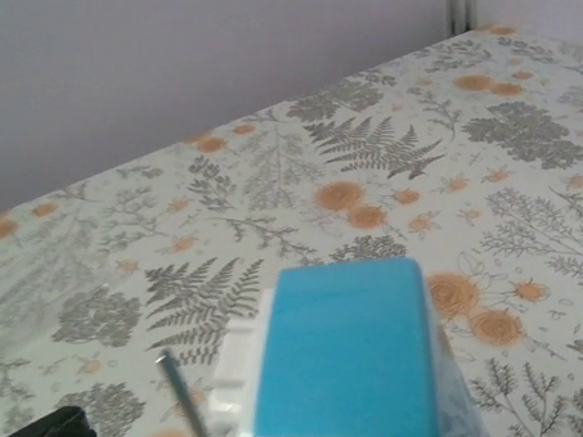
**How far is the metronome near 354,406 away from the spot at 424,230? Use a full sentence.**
The metronome near 354,406 and the spot at 424,230 are 347 mm apart.

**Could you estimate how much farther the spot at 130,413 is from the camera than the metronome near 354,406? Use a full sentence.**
Behind the metronome near 354,406, at a greater camera distance, sits the spot at 130,413, by 256 mm.

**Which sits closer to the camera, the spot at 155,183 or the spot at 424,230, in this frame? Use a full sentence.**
The nearer to the camera, of the spot at 155,183 and the spot at 424,230, is the spot at 424,230.

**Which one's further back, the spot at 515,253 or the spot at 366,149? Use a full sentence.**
Of the spot at 515,253 and the spot at 366,149, the one farther from the camera is the spot at 366,149.

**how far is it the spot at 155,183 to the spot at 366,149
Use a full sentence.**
Between the spot at 155,183 and the spot at 366,149, the distance is 200 mm.

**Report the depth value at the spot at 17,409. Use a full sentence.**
The camera sees the spot at 17,409 at a depth of 349 mm.

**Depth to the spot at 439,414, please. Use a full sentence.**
The range from the camera to the spot at 439,414 is 69 mm.

